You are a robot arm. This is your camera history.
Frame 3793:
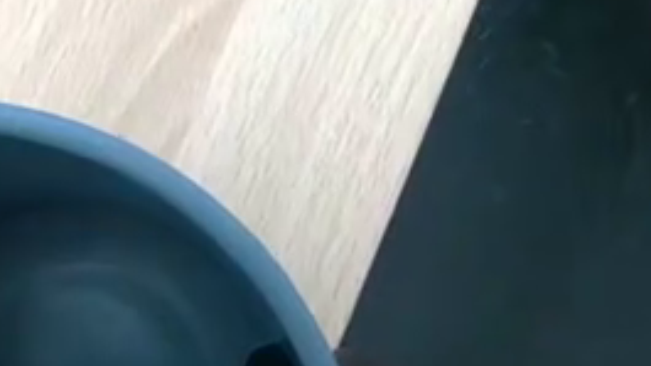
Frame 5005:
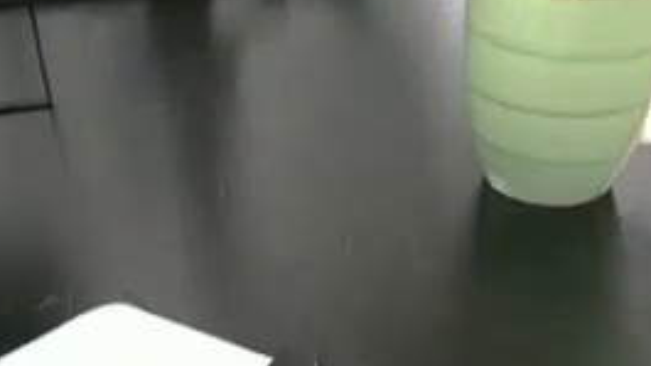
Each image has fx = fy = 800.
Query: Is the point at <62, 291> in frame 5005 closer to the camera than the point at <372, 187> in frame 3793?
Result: no
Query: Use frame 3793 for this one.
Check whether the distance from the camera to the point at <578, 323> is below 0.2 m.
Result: no
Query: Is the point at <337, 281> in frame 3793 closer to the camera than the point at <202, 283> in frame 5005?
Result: yes
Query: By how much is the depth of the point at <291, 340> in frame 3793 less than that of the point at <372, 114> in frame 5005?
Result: 0.384 m
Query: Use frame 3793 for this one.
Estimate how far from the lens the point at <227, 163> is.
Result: 0.180 m
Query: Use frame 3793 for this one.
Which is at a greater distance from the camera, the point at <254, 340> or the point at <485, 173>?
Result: the point at <485, 173>
